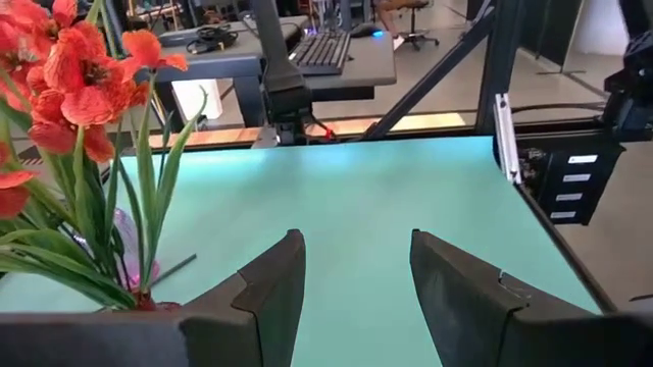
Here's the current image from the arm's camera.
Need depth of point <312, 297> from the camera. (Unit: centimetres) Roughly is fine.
Around 37cm.
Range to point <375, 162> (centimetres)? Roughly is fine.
Around 60cm.
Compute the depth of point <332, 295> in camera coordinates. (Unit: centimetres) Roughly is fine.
Around 37cm.
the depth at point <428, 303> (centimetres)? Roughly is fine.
Around 9cm.
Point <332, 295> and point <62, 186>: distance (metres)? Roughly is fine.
Around 0.27m.
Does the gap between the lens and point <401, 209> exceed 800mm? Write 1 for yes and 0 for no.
0
